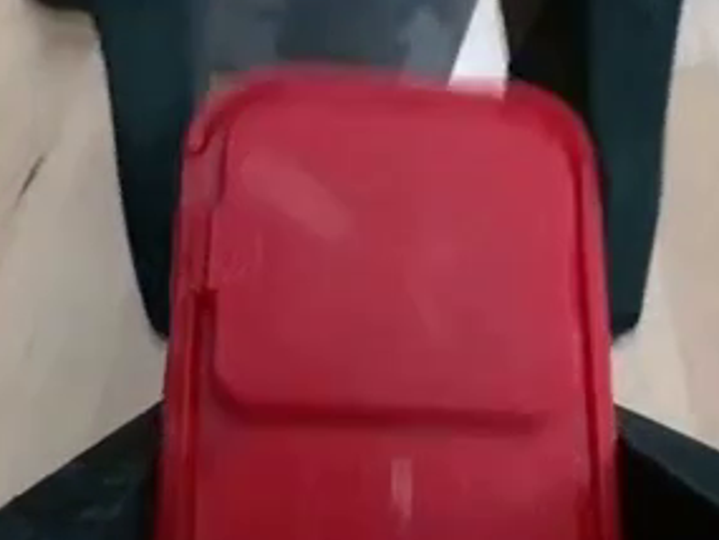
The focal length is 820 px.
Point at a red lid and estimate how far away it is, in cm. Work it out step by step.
Position in the image: (387, 367)
Edges: (169, 373), (610, 386)
Size in pixels = sqrt((610 - 169)^2 + (386 - 373)^2) = 441 px
Physical size ≈ 4.4 cm
Depth = focal length * physical size / size in pixels = 820 * 4.4 / 441 = 8.2 cm
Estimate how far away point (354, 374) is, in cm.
8.0
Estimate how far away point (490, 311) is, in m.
0.082
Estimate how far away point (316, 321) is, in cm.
8.1
